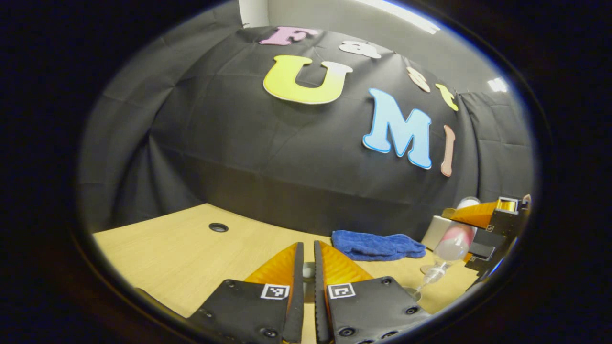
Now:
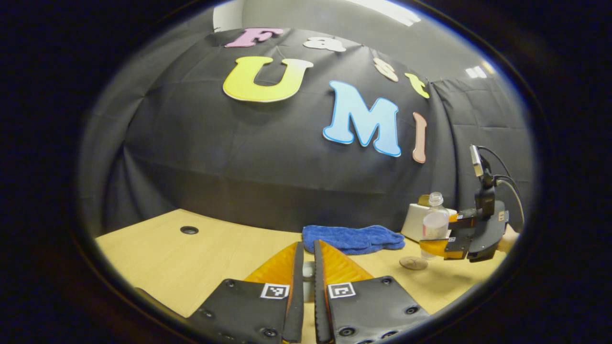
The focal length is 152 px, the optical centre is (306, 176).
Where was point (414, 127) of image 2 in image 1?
[444, 140]
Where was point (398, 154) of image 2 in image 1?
[428, 166]
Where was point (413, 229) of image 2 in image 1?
[433, 240]
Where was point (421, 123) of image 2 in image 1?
[450, 136]
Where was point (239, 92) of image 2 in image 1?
[280, 91]
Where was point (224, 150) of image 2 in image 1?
[263, 148]
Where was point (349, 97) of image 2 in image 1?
[387, 106]
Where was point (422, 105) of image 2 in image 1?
[452, 118]
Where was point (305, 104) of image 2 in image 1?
[345, 110]
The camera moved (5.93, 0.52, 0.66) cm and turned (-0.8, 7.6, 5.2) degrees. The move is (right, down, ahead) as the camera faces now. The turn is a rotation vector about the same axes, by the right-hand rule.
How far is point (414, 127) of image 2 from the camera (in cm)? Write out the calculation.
Same point in image 1: (444, 140)
Lens distortion: too large to triangulate
Depth ≈ 60.2 cm
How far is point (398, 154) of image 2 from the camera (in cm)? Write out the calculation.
Same point in image 1: (428, 166)
Lens distortion: too large to triangulate
Depth ≈ 57.2 cm
